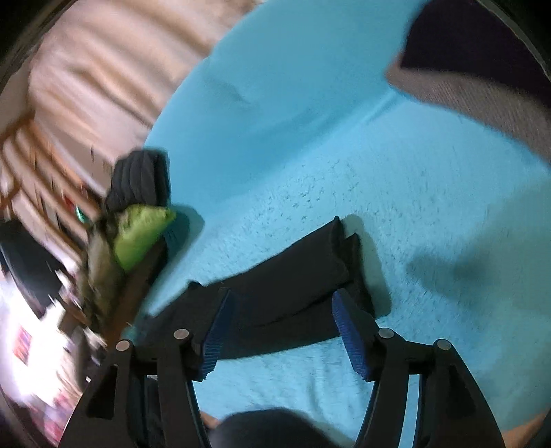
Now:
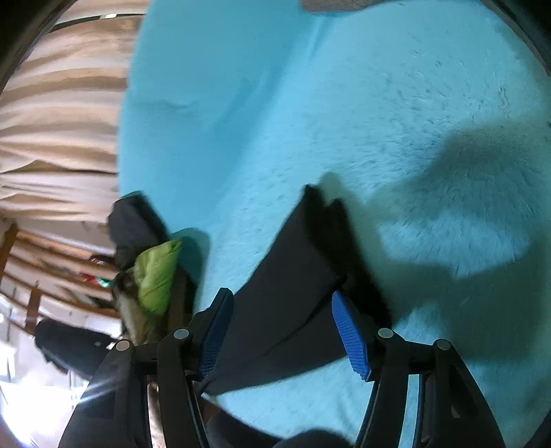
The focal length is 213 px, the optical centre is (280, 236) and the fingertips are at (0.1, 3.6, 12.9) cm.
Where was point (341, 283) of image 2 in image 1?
[345, 285]
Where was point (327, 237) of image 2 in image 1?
[342, 255]
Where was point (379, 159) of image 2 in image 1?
[395, 220]
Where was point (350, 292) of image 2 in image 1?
[353, 294]
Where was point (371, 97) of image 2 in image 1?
[406, 178]
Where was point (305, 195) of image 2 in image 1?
[332, 223]
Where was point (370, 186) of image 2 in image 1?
[383, 234]
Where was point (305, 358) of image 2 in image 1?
[290, 338]
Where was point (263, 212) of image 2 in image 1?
[280, 222]
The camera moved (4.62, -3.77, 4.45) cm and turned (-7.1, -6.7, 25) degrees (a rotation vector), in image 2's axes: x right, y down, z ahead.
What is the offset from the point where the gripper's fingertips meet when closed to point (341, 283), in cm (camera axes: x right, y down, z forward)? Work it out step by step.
Match in image 1: (345, 285)
Lens distortion: small
Corrected for the turn = (345, 285) rotated by (7.1, 6.7, -25) degrees = (381, 222)
Parallax in y = 222 - 283 = -61 px
Pixels from centre = 222 - 236 = -14 px
Depth = (focal length * move down - pixels from centre * move ahead) / parallax = (213 * (-3.77) - (-14) * 4.45) / (-61) = (-803.01 - (-62.3)) / (-61) = -740.71 / (-61) = 12.1 cm
Right of the camera ~ 3.7 cm
Down from the camera ~ 2.8 cm
Offset = (right, down, depth) - fingertips = (3.7, 2.8, 12.1) - (0.1, 3.6, 12.9) = (3.6, -0.8, -0.8) cm
Between the fingers? maybe
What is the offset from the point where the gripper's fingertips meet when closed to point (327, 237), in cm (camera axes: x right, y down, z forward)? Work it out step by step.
Match in image 1: (342, 255)
Lens distortion: small
Corrected for the turn = (342, 255) rotated by (7.1, 6.7, -25) degrees = (366, 195)
Parallax in y = 195 - 237 = -42 px
Pixels from centre = 195 - 236 = -41 px
Depth = (focal length * move down - pixels from centre * move ahead) / parallax = (213 * (-3.77) - (-41) * 4.45) / (-42) = (-803.01 - (-182.45)) / (-42) = -620.56 / (-42) = 14.8 cm
Right of the camera = (x - centre x) * depth / focal length = (327 - 280) * 14.8 / 213 = 3.3 cm
Down from the camera = (y - centre y) * depth / focal length = (237 - 236) * 14.8 / 213 = 0.1 cm
Offset = (right, down, depth) - fingertips = (3.3, 0.1, 14.8) - (0.1, 3.6, 12.9) = (3.2, -3.5, 1.9) cm
Between the fingers? no
